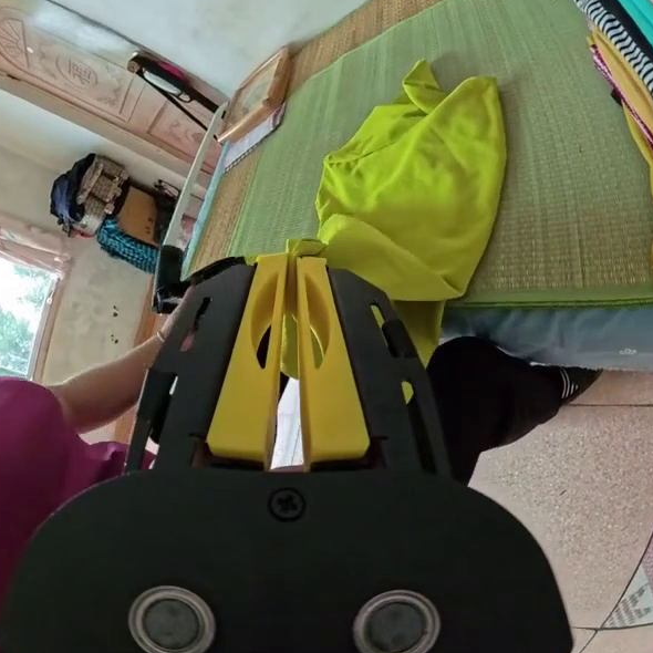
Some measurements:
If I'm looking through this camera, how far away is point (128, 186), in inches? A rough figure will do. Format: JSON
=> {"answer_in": 90}
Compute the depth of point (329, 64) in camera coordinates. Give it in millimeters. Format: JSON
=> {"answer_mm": 811}
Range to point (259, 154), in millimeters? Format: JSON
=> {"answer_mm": 998}
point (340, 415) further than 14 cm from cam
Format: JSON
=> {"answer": false}
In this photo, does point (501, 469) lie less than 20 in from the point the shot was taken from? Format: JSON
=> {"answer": false}
